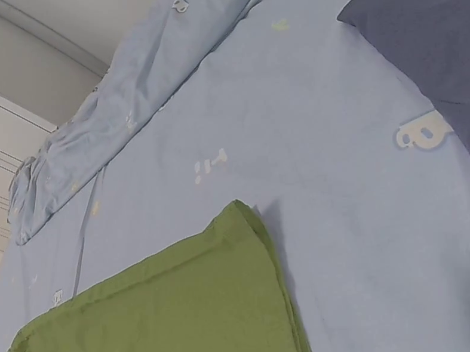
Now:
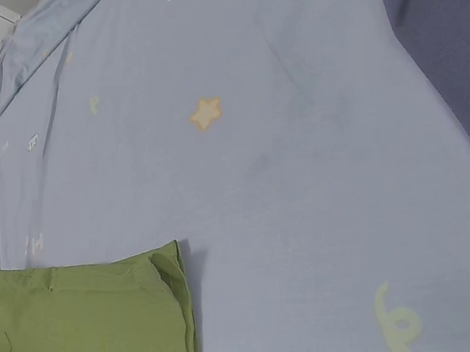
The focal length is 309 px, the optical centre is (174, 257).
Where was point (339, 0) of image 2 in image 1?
[414, 265]
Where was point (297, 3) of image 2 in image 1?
[356, 253]
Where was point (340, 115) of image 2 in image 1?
out of view
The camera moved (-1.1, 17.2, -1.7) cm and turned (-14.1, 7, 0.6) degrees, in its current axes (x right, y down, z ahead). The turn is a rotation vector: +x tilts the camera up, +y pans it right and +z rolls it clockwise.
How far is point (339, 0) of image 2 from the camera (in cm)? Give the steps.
In image 1: (414, 265)
Lens distortion: too large to triangulate
Estimated depth ≈ 18.7 cm
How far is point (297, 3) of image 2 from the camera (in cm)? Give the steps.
In image 1: (356, 253)
Lens distortion: too large to triangulate
Estimated depth ≈ 21.3 cm
